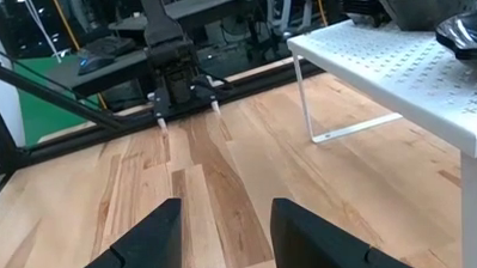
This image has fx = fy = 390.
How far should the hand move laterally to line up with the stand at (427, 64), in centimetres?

Around 14.7 centimetres right.

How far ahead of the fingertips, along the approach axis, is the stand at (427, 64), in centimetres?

About 17.1 centimetres, forward only.

